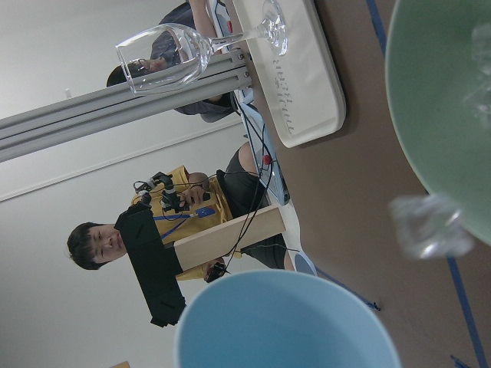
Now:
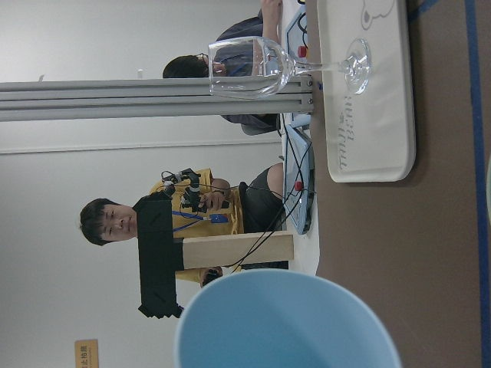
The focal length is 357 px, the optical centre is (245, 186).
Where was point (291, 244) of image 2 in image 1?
[279, 217]
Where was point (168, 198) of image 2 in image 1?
[146, 207]
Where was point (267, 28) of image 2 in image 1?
[196, 12]
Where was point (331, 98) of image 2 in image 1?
[263, 66]
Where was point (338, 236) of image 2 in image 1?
[308, 199]
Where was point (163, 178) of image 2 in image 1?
[136, 189]
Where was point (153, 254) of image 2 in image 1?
[148, 265]
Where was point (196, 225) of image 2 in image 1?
[185, 224]
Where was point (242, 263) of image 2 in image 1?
[237, 248]
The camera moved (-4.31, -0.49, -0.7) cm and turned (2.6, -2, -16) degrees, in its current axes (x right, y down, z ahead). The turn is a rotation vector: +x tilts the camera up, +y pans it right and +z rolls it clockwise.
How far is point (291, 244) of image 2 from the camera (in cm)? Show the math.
In image 1: (279, 217)
Lens distortion: small
With the camera's turn undone = (279, 217) rotated by (-2.6, 2, 16) degrees = (279, 243)
Shift in x = 279 - 291 = -12 px
Pixels from centre = 279 - 245 = 34 px
Depth = (focal length * move right - pixels from centre * move ahead) / shift = (357 * (-4.31) - 34 * (-0.7)) / (-12) = (-1538.67 - (-23.8)) / (-12) = -1514.87 / (-12) = 126.2 cm
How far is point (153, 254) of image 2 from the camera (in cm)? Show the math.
In image 1: (148, 265)
Lens distortion: small
With the camera's turn undone = (148, 265) rotated by (-2.6, 2, 16) degrees = (140, 253)
Shift in x = 140 - 153 = -13 px
Pixels from centre = 140 - 245 = -105 px
Depth = (focal length * move right - pixels from centre * move ahead) / shift = (357 * (-4.31) - (-105) * (-0.7)) / (-13) = (-1538.67 - 73.5) / (-13) = -1612.17 / (-13) = 124.0 cm
